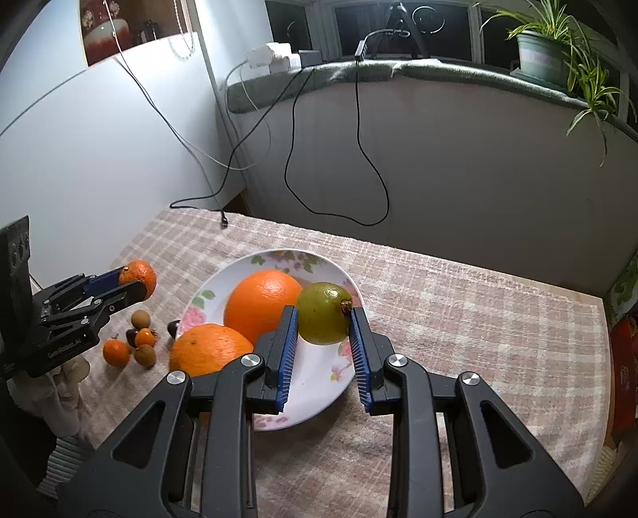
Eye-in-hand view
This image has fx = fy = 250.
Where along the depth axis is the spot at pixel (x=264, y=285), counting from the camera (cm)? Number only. 18.4
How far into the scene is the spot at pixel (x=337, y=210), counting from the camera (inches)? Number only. 24.7
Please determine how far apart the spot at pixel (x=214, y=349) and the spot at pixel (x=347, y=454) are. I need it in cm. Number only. 12.7
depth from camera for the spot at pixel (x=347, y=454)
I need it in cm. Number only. 13.8
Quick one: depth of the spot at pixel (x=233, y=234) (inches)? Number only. 13.8
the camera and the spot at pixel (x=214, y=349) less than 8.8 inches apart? Yes
